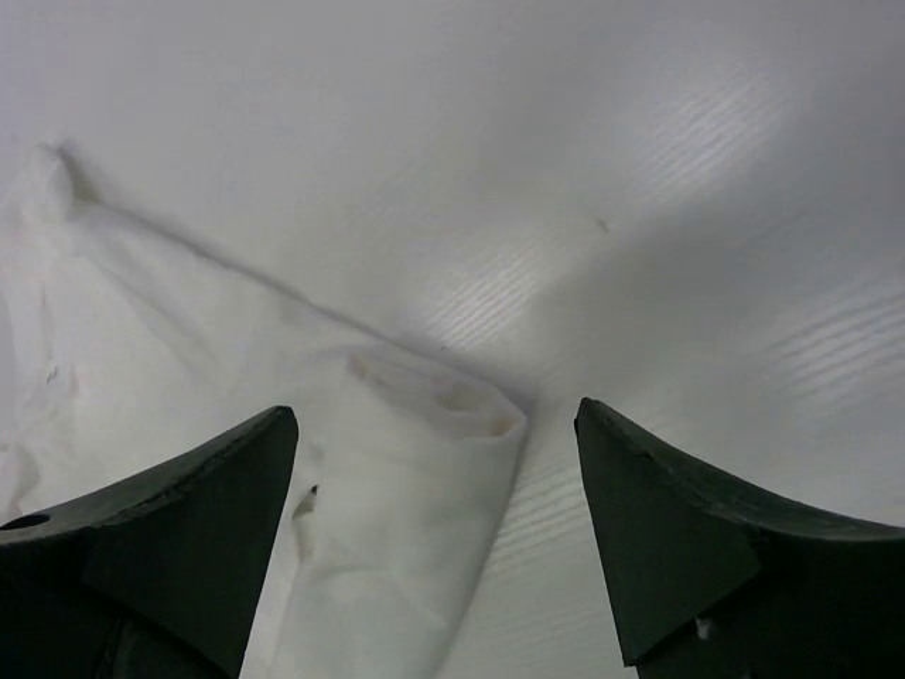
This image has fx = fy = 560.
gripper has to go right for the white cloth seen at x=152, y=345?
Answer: No.
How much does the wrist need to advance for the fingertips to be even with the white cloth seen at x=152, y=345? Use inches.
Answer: Around 4.9 inches.
